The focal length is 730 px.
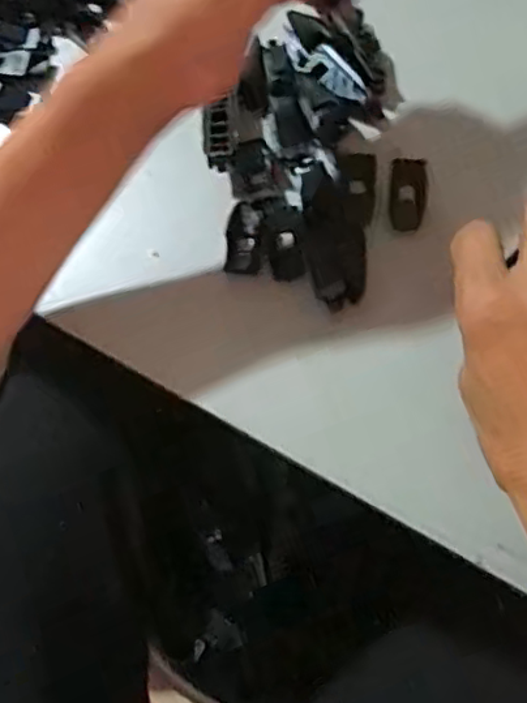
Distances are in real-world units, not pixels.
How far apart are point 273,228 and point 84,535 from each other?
0.904 ft

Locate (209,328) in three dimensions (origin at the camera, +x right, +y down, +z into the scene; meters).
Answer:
(-0.027, -0.012, 0.366)

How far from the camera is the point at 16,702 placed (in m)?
0.485

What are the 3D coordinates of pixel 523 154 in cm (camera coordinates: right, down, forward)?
(13.9, -10.5, 37.9)

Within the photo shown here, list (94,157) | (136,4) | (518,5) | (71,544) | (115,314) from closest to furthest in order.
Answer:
(136,4) → (94,157) → (115,314) → (518,5) → (71,544)

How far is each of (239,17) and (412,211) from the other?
0.144m

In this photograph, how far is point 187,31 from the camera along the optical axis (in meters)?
0.268

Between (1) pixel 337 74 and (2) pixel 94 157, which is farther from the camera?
(1) pixel 337 74

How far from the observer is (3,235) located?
297mm

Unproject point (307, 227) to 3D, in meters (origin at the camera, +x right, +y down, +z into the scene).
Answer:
(0.023, -0.065, 0.375)

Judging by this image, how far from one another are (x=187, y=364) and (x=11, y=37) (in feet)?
0.772

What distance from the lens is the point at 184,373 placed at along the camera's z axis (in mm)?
361

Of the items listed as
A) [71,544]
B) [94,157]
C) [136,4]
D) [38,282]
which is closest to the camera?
[136,4]

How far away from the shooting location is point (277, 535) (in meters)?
0.537

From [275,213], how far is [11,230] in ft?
0.454

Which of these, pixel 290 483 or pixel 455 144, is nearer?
pixel 455 144

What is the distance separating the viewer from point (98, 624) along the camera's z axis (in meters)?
0.514

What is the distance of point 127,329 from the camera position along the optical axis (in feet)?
1.207

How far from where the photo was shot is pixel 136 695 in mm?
498

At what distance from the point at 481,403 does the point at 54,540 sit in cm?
34.7

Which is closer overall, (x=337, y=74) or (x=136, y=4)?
(x=136, y=4)

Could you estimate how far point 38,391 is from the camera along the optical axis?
516 mm
